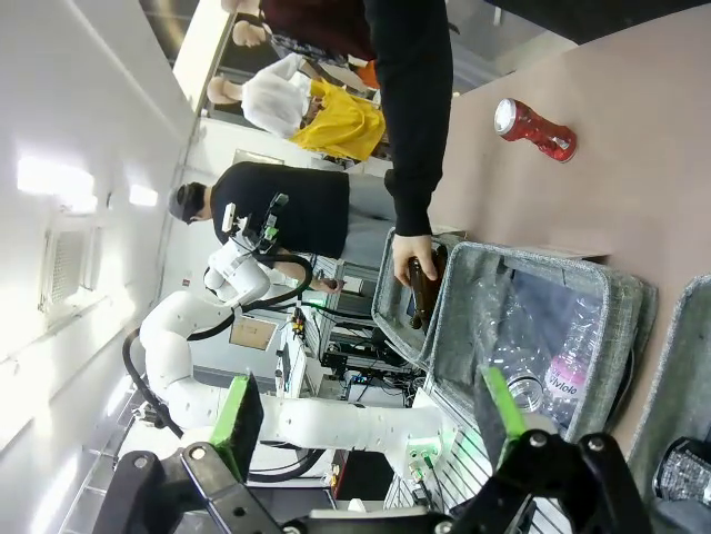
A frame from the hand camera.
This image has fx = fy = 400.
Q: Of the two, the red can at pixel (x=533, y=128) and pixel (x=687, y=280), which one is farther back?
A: the red can at pixel (x=533, y=128)
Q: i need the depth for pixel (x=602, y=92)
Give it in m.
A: 0.44m
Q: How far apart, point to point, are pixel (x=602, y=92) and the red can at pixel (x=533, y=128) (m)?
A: 0.13m
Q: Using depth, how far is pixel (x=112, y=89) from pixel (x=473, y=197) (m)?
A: 3.08m
